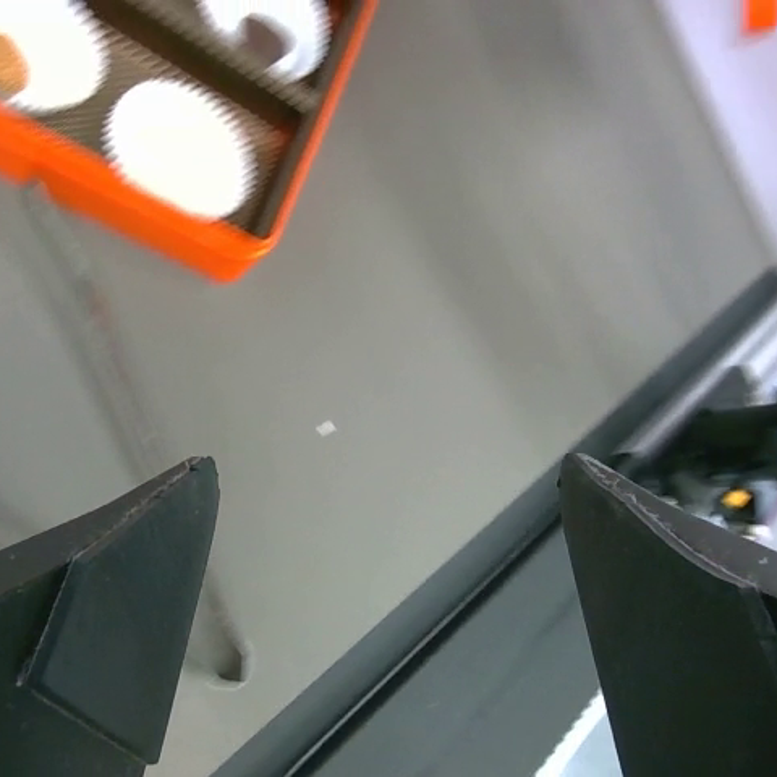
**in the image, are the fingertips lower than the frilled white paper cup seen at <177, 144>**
yes

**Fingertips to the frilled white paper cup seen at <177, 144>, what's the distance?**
261 mm

